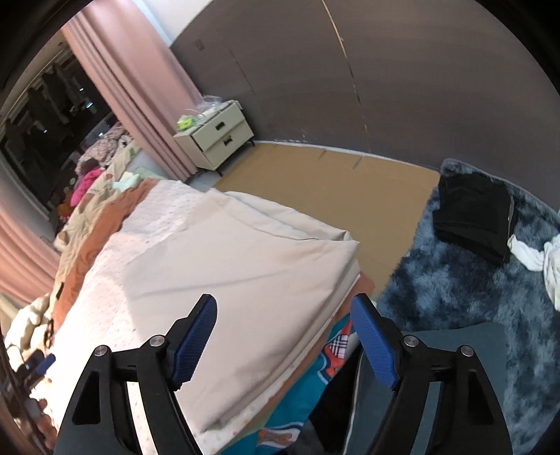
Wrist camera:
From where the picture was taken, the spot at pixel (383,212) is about 793 mm away.
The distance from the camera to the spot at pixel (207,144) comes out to 1286 mm.
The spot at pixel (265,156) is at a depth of 1414 mm.
